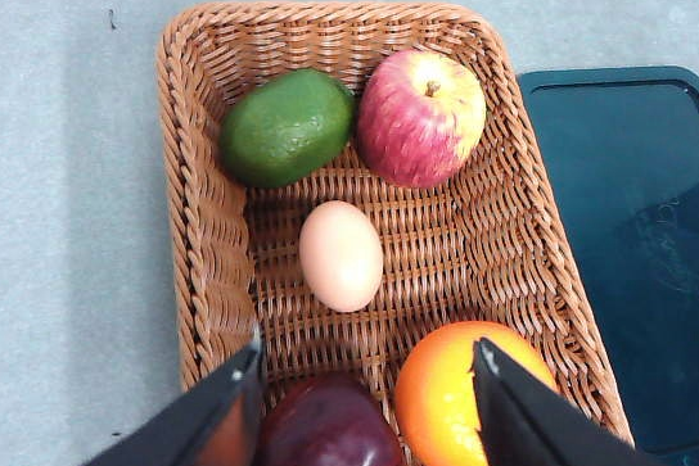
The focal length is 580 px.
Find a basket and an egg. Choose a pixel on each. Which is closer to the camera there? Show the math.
Basket: at (477, 249), depth ≈ 34.7 cm
Egg: at (339, 243), depth ≈ 29.8 cm
Comparison: 29.8 < 34.7
Closer to the camera: egg
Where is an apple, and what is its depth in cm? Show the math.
Location: (423, 109)
Edges: (388, 181), (449, 59)
Size in the image = √((449 - 388)² + (181 - 59)²) = 136 px
Actual size ≈ 7.6 cm
Distance = focal length × actual size / size in the image = 580 × 7.6 / 136 = 32.4 cm
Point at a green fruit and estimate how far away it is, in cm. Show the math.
Location: (291, 125)
Edges: (226, 168), (346, 88)
Size in the image = √((346 - 226)² + (168 - 88)²) = 144 px
Actual size ≈ 7.9 cm
Distance = focal length × actual size / size in the image = 580 × 7.9 / 144 = 31.8 cm
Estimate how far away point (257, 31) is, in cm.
33.0
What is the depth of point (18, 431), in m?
0.28
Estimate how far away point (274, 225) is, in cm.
33.7
